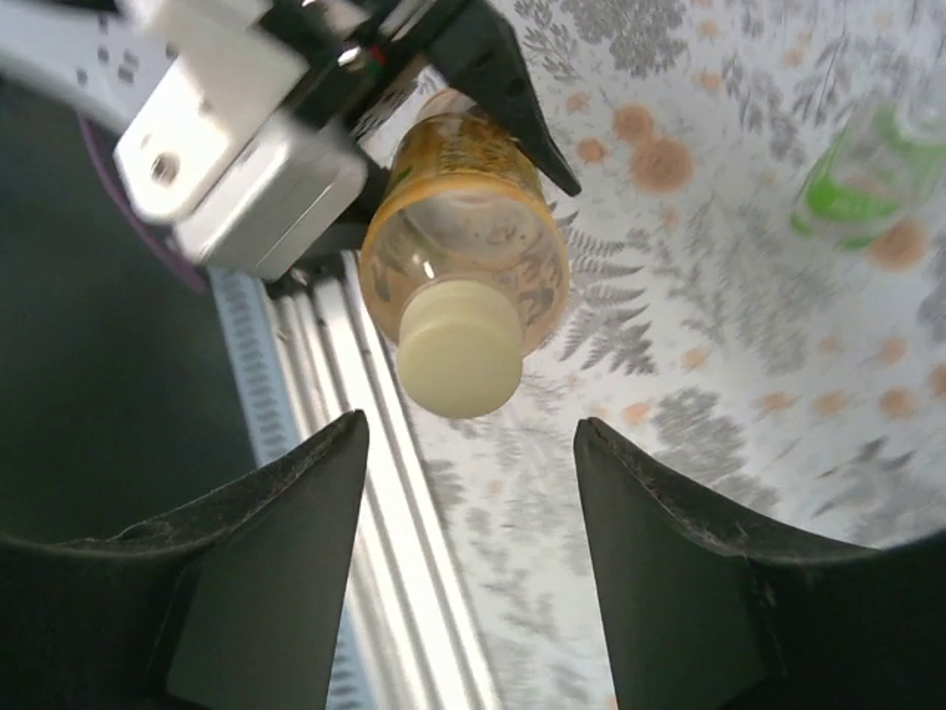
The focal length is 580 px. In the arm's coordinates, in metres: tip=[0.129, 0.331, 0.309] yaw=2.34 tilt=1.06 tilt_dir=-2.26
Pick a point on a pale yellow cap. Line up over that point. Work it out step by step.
Pale yellow cap: at (463, 349)
Going straight down, the gripper lands at: (469, 427)
Error right in the picture: about 0.002 m
Error up in the picture: about 0.018 m
Picture right, in the arm's axes = (cos(yaw), sin(yaw)) = (cos(2.34), sin(2.34)) = (-0.696, 0.718)
Picture up, in the arm's axes = (-sin(yaw), cos(yaw)) = (-0.718, -0.696)
Move = error right * picture right + error up * picture up = 0.002 * (-0.696, 0.718) + 0.018 * (-0.718, -0.696) = (-0.014, -0.011) m
Target = tip + move = (0.129, 0.331) + (-0.014, -0.011) = (0.115, 0.320) m
Distance to move = sqrt((-0.014)^2 + (-0.011)^2) = 0.018 m
Lined up before the move (within 0.02 m)? 0.018 < 0.02, so yes
